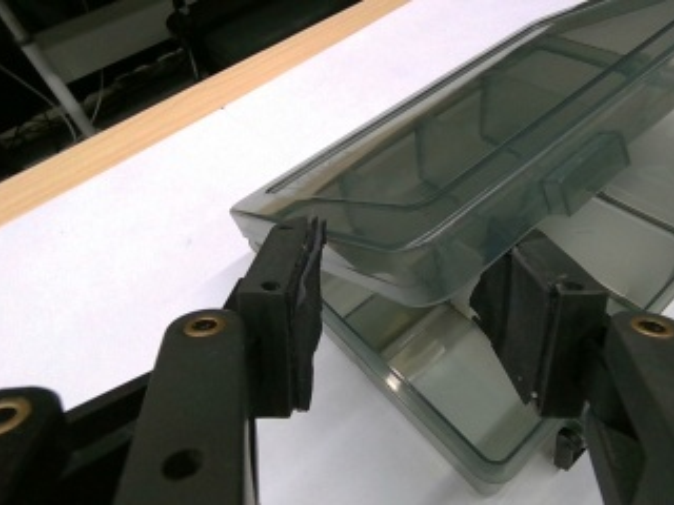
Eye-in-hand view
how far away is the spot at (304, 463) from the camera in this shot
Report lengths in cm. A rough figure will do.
roughly 16 cm
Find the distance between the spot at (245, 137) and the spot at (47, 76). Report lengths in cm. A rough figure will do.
roughly 138 cm
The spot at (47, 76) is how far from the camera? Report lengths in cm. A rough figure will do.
roughly 137 cm
